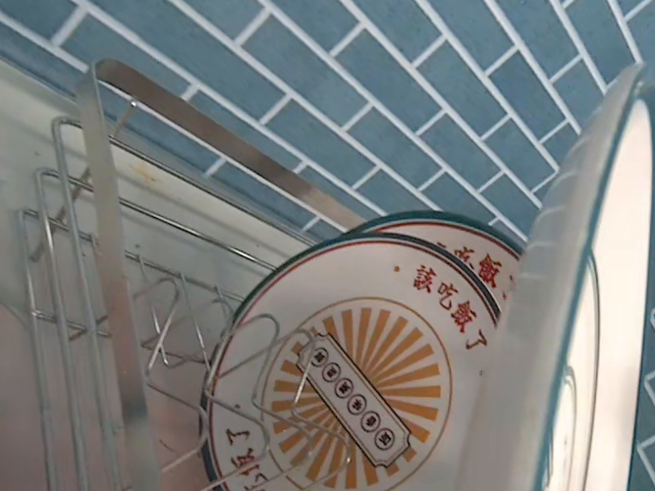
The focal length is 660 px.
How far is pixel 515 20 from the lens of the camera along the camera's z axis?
0.591 m

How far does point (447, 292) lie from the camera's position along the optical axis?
371 millimetres

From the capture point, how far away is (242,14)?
0.532 meters

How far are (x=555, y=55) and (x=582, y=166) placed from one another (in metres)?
0.588

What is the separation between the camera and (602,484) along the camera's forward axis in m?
0.188

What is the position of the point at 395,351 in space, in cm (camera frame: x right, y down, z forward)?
(4.1, 5.9, 37.1)

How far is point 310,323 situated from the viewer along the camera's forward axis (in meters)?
0.400

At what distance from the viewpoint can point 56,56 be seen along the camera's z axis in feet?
1.725

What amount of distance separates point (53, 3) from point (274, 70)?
0.158 m

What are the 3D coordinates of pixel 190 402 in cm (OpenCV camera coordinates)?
(-7.9, 9.1, 40.4)

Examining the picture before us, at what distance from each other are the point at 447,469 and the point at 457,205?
0.468 meters

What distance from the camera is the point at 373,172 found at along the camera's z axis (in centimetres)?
68.6

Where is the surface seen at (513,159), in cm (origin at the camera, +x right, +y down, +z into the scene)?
(20.8, -8.2, 72.2)

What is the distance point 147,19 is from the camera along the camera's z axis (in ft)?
1.703

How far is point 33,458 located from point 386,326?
0.186 metres

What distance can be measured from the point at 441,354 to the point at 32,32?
35.4 cm

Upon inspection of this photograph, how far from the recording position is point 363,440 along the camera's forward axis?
1.154 feet
